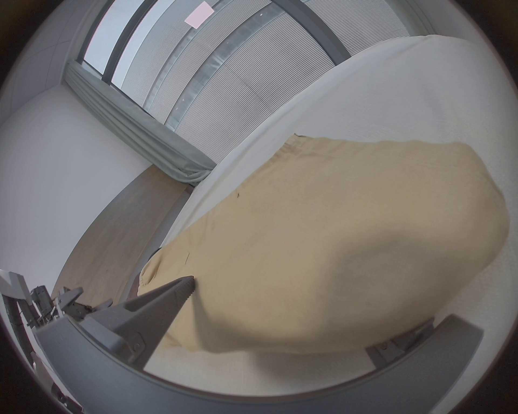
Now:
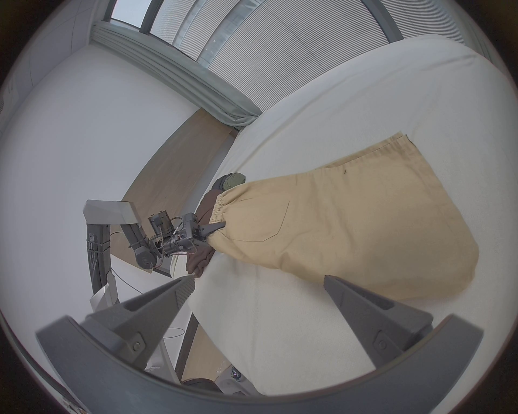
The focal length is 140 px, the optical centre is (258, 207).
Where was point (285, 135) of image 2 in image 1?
[222, 187]
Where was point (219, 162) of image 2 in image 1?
[170, 224]
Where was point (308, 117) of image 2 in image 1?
[249, 157]
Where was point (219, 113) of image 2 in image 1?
[170, 169]
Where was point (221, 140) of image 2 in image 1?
[174, 199]
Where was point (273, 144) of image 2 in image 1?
[209, 202]
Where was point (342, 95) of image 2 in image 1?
[291, 117]
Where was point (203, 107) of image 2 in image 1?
[154, 163]
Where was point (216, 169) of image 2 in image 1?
[165, 233]
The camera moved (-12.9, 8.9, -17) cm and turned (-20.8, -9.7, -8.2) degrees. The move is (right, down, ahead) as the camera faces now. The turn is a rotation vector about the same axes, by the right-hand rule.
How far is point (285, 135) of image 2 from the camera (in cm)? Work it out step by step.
In image 1: (222, 187)
Lens distortion: too large to triangulate
Depth ≈ 51.9 cm
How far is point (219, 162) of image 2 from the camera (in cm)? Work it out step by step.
In image 1: (170, 224)
Lens distortion: too large to triangulate
Depth ≈ 117.4 cm
